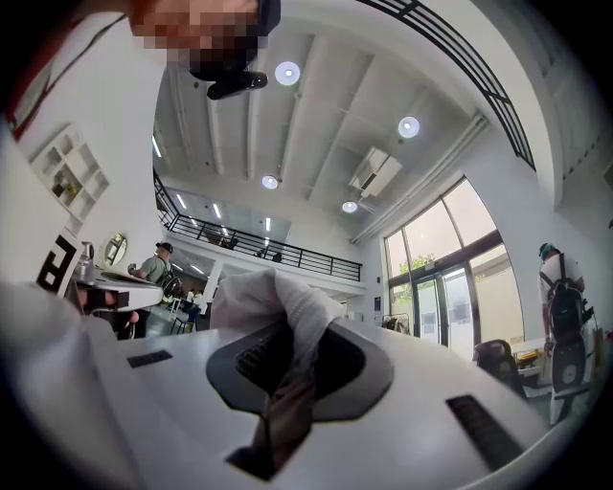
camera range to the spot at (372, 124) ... 327.4 cm.
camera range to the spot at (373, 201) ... 535.5 cm.
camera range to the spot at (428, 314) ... 290.9 cm.
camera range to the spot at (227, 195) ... 572.8 cm.
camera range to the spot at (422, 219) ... 384.5 cm.
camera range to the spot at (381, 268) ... 480.1 cm.
